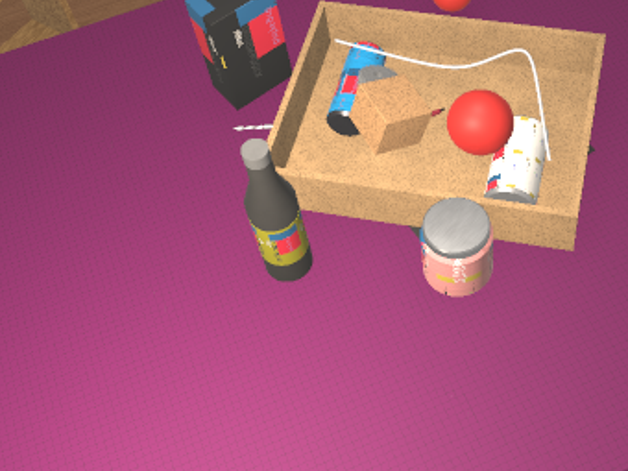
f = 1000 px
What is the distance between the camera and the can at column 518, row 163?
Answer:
The depth is 1.22 metres.
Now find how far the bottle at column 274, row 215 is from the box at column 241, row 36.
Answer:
roughly 0.31 metres
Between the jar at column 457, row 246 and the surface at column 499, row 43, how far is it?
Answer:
Roughly 0.38 metres.
